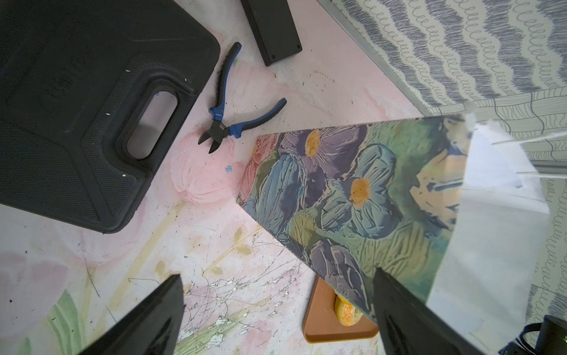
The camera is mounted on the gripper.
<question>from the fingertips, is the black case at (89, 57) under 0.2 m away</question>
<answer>no</answer>
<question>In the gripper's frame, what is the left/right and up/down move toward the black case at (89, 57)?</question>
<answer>0.171 m to the left, 0.094 m up</answer>
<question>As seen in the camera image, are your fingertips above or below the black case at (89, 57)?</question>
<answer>below</answer>
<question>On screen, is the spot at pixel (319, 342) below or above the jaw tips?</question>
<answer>below</answer>
